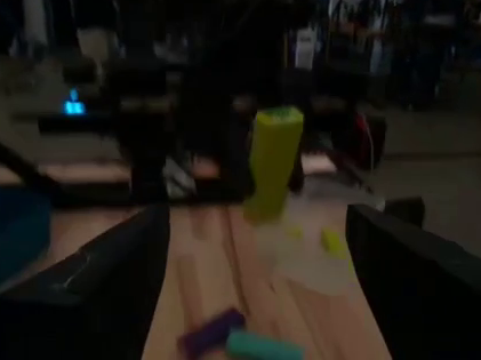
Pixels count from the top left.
Query: distance camera the dark purple block at (x=209, y=337)
I need it in centimetres.
Result: 38 cm.
Query: Should the hand be moved left or right to match up with the dark purple block at (x=209, y=337)?
Result: Left.
Query: Could you estimate how far the yellow-green block at (x=280, y=121) is from the fingertips of the gripper, in centimetres?
Result: 13 cm.
